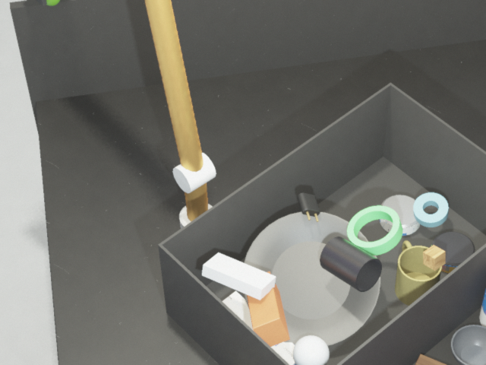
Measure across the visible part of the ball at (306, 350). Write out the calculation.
True size ≈ 6.3 cm
Opposite edges: (293, 350), (328, 350)
Size in pixels = 328 - 293 = 35 px
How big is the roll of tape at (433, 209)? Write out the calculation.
True size ≈ 6.6 cm
Opposite edges: (414, 211), (447, 208)
Size in pixels = sqrt((447 - 414)^2 + (211 - 208)^2) = 33 px
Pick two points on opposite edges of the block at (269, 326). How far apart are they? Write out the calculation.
True size ≈ 9.1 cm
Opposite edges: (263, 297), (274, 345)
Size in pixels = sqrt((274 - 263)^2 + (345 - 297)^2) = 49 px
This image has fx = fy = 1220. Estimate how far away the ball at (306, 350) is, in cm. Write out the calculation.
Depth = focal length * true size / size in pixels = 1220 * 6.3 / 35 = 219.6 cm
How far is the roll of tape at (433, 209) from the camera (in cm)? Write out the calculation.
Depth = focal length * true size / size in pixels = 1220 * 6.6 / 33 = 244.0 cm
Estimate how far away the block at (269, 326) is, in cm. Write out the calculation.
Depth = focal length * true size / size in pixels = 1220 * 9.1 / 49 = 226.6 cm
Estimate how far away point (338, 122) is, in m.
2.374
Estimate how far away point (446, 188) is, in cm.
247.8
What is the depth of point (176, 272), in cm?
219.3
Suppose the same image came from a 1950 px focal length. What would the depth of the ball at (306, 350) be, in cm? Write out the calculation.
Depth = focal length * true size / size in pixels = 1950 * 6.3 / 35 = 351.0 cm
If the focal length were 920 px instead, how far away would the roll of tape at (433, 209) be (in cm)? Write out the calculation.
Depth = focal length * true size / size in pixels = 920 * 6.6 / 33 = 184.0 cm
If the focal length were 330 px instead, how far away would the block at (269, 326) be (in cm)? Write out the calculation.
Depth = focal length * true size / size in pixels = 330 * 9.1 / 49 = 61.3 cm
